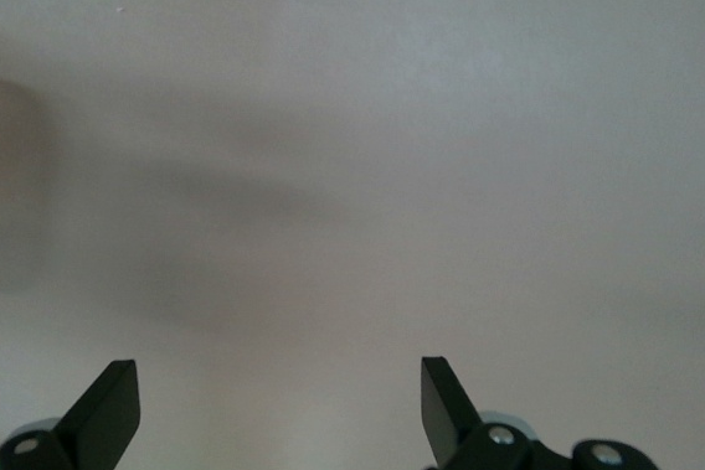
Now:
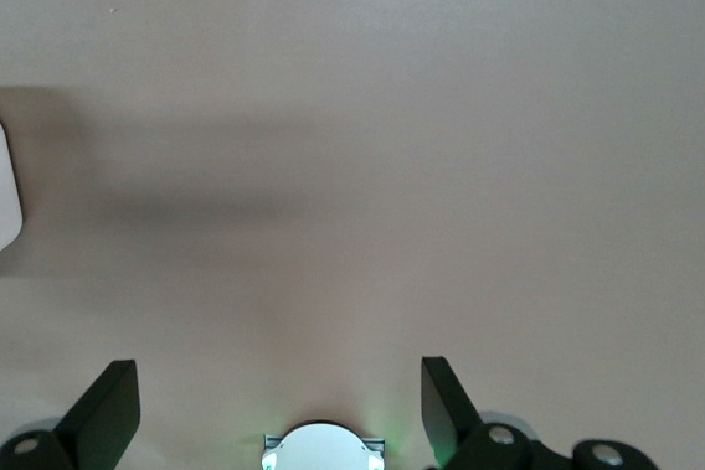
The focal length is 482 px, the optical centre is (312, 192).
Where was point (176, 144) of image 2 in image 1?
[155, 178]
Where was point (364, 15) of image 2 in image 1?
[403, 90]
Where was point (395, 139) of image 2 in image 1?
[403, 234]
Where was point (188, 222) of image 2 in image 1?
[145, 267]
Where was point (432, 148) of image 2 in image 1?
[442, 254]
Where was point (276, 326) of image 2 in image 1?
[217, 405]
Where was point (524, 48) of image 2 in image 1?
[570, 172]
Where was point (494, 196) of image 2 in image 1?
[497, 322]
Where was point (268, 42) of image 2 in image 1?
[288, 93]
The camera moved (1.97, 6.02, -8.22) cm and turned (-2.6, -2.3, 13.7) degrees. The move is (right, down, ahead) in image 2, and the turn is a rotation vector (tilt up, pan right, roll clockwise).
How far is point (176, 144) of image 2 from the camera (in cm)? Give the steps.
Same point in image 1: (155, 178)
Lens distortion: small
Corrected for the turn = (155, 178) rotated by (2.6, 2.3, -13.7) degrees = (174, 191)
Parallax in y = 191 − 144 = 47 px
Pixels from centre = 191 − 192 = -1 px
Depth = (focal length × move down − pixels from centre × move ahead) / parallax = (482 × 6.02 − (-1) × (-8.22)) / 47 = (2901.64 − 8.22) / 47 = 2893.42 / 47 = 61.6 cm
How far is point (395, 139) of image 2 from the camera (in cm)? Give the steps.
Same point in image 1: (403, 234)
Lens distortion: small
Corrected for the turn = (403, 234) rotated by (2.6, 2.3, -13.7) degrees = (428, 187)
Parallax in y = 187 − 139 = 48 px
Pixels from centre = 187 − 192 = -5 px
Depth = (focal length × move down − pixels from centre × move ahead) / parallax = (482 × 6.02 − (-5) × (-8.22)) / 48 = (2901.64 − 41.1) / 48 = 2860.54 / 48 = 59.6 cm
